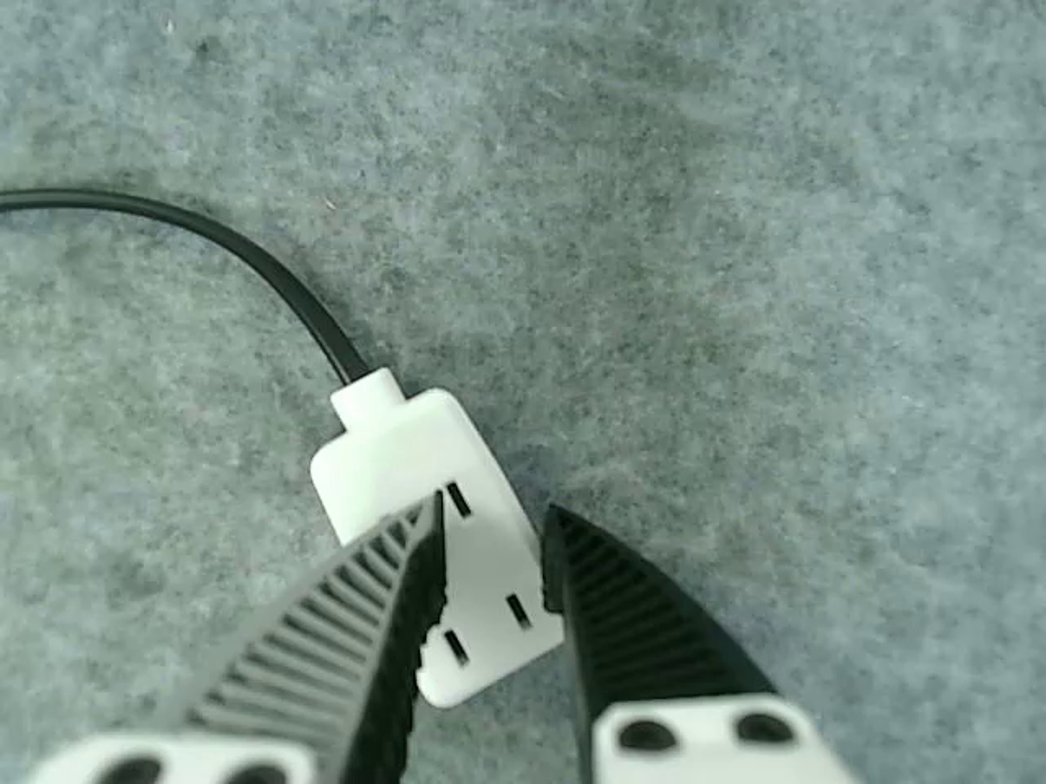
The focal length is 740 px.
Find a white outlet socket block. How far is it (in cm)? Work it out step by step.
Location: (419, 459)
Opposite edges: (353, 382), (512, 671)
Size in pixels = √((512 - 353)² + (671 - 382)²) = 330 px
Physical size ≈ 5.8 cm
Distance = focal length · physical size / size in pixels = 740 · 5.8 / 330 = 13.0 cm
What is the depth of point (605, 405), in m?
0.146
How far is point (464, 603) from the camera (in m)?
0.127
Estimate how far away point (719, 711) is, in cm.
7.6
